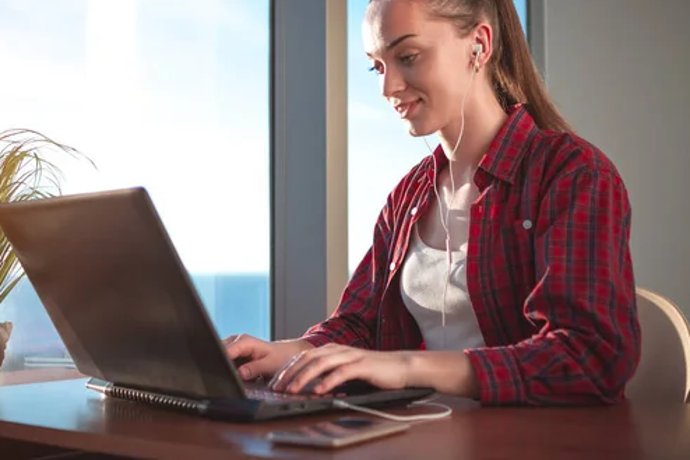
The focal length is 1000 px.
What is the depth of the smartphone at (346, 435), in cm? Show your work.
Edges: (276, 444), (397, 421)
Actual size parallel to the image plane ~ 11.9 cm
Apparent size = sqrt((397 - 276)**2 + (444 - 421)**2) = 123 px
Depth = focal length * actual size / apparent size = 1000 * 11.9 / 123 = 96.7 cm
